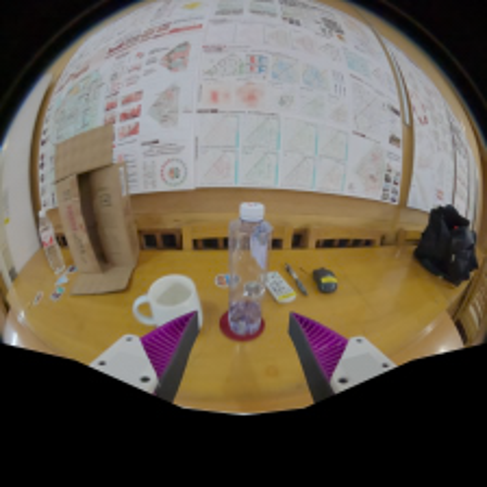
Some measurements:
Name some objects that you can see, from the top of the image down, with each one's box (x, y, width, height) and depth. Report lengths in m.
- clear plastic bottle: [228, 202, 44, 133], 0.238 m
- wooden chair: [183, 222, 111, 28], 0.600 m
- wooden chair: [304, 226, 81, 22], 0.634 m
- white remote control: [265, 272, 31, 30], 0.453 m
- white mug: [133, 274, 69, 54], 0.305 m
- small card: [215, 274, 15, 13], 0.481 m
- red round coaster: [220, 311, 45, 30], 0.350 m

